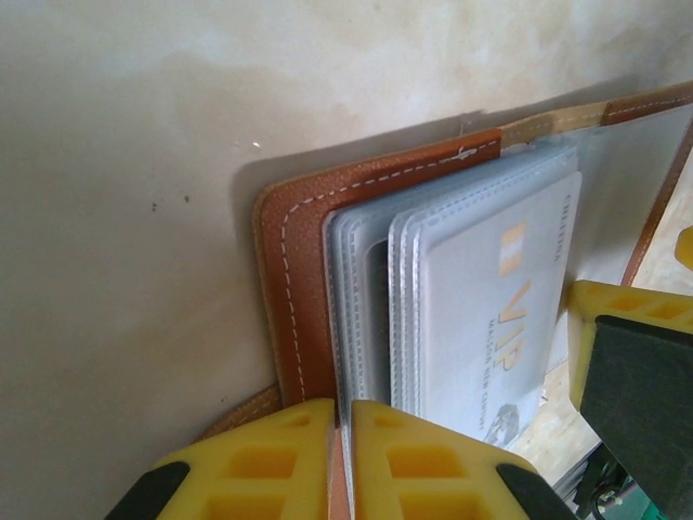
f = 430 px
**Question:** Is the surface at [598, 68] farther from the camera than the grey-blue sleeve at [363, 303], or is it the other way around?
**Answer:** the surface at [598, 68]

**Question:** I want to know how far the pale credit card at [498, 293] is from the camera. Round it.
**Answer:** around 9 cm

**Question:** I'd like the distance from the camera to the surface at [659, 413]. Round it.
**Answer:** around 11 cm

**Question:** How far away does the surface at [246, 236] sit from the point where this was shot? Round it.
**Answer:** around 7 cm

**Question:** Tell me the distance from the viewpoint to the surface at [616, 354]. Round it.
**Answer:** around 12 cm

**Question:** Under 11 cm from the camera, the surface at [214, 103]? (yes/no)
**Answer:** yes

